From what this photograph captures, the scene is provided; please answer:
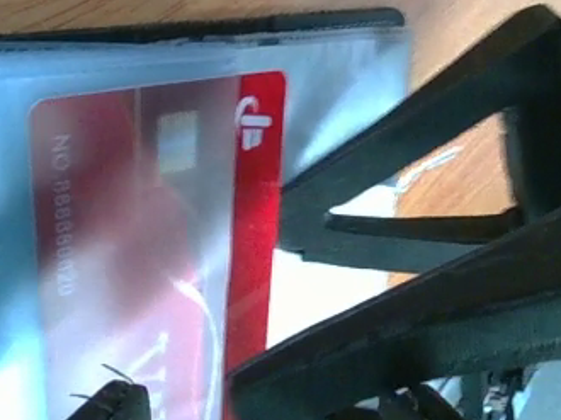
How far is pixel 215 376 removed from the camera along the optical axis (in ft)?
0.471

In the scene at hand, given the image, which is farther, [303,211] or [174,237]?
[303,211]

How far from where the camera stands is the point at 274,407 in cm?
10.3

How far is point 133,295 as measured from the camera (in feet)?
0.394

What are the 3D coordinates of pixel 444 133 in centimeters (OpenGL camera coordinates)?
(3.6, 1.7, -14.8)

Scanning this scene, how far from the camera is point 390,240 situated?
160 millimetres

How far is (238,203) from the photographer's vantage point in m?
0.134

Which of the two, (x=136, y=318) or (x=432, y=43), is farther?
(x=432, y=43)

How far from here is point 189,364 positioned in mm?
136

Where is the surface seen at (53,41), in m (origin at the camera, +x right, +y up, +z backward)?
(-0.038, 0.028, -0.108)

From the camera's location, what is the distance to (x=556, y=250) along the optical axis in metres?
0.082

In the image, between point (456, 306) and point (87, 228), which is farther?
point (87, 228)

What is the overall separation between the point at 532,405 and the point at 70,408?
14.34 inches

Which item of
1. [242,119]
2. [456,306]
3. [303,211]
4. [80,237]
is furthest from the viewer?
[303,211]

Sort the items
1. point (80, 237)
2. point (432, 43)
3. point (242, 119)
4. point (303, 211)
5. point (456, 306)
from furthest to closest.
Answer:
1. point (432, 43)
2. point (303, 211)
3. point (242, 119)
4. point (80, 237)
5. point (456, 306)

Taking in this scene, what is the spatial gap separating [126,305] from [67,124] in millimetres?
36

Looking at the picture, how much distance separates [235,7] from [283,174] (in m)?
0.040

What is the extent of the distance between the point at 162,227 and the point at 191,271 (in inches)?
0.51

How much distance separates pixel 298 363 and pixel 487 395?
0.832 ft

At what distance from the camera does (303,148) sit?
159 mm

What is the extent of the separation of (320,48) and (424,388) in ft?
0.288

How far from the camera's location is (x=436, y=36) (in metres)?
0.209

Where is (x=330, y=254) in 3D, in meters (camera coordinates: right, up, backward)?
(0.012, -0.011, -0.164)
